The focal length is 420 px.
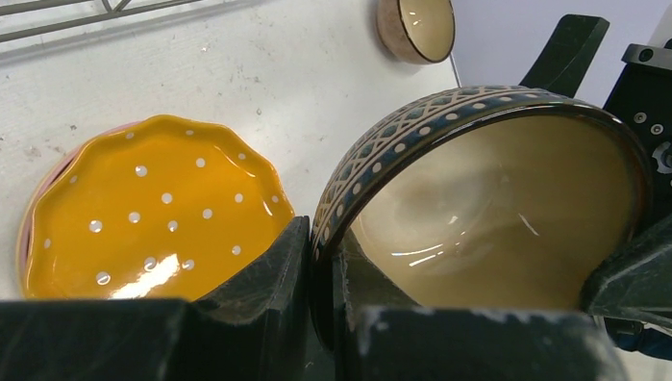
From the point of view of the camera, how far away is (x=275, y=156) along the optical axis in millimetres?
449

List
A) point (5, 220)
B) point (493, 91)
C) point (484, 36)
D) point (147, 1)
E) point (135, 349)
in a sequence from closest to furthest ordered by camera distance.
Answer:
point (135, 349) < point (493, 91) < point (5, 220) < point (147, 1) < point (484, 36)

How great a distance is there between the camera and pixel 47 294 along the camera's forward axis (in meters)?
0.265

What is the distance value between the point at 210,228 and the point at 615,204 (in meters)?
0.284

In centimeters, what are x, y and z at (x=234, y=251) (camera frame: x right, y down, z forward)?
(-8.6, 5.1, 35.2)

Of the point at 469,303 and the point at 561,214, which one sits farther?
the point at 469,303

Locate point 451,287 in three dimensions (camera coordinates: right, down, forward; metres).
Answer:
(0.048, 0.040, 0.173)

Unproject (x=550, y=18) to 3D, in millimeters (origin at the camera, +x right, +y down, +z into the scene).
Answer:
(337, -269, 640)

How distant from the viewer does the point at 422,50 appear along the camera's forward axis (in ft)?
1.914

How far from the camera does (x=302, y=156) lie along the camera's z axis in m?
0.475

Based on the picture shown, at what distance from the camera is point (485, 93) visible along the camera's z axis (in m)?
0.108

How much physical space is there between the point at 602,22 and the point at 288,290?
20.4cm

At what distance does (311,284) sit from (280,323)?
5.0cm

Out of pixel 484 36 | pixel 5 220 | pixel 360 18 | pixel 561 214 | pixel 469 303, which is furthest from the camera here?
pixel 484 36

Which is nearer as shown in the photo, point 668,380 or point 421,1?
point 421,1

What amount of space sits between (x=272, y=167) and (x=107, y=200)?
128 millimetres

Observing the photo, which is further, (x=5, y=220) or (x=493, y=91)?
(x=5, y=220)

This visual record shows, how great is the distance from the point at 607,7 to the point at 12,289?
2.503 ft

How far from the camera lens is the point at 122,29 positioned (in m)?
0.345

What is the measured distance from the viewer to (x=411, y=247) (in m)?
0.172

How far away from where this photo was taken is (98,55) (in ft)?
1.089

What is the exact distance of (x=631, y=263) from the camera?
121 millimetres

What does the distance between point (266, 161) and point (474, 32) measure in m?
0.541
